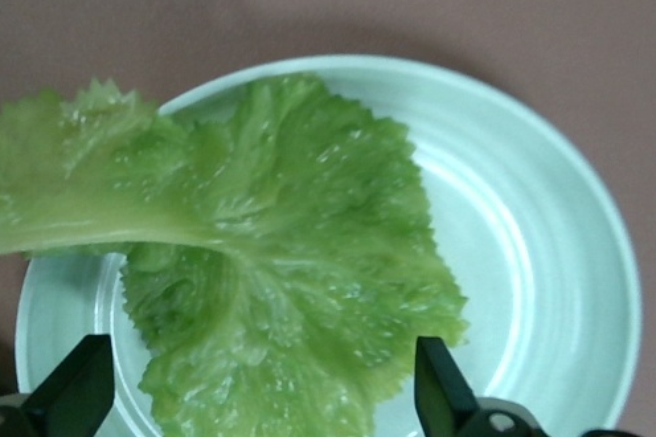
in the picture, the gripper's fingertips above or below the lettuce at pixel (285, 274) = below
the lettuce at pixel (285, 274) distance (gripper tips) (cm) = 3.9
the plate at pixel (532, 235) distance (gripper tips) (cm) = 9.9
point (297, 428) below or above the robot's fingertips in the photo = below
